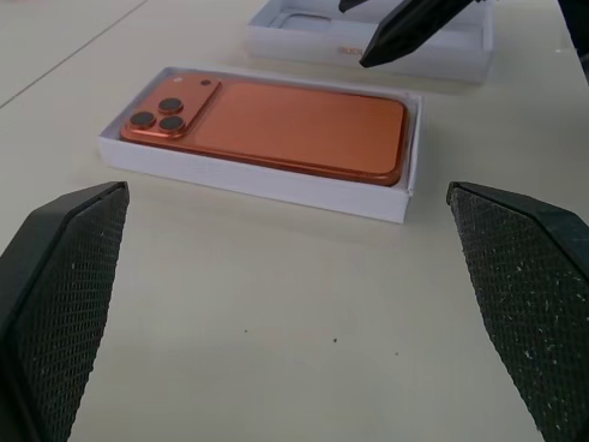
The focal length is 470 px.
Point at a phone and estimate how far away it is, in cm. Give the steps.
Location: (283, 126)
Edge pixels: (138, 105), (404, 144)
Size in the image = sqrt((404 - 138)^2 + (144 - 105)^2) = 269 px
Physical size: about 15.3 cm
Depth = focal length * physical size / size in the image = 470 * 15.3 / 269 = 26.7 cm
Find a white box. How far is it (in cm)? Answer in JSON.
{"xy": [368, 201], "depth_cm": 22.4}
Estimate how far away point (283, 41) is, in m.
0.36
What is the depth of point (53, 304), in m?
0.07
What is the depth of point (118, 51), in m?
0.40
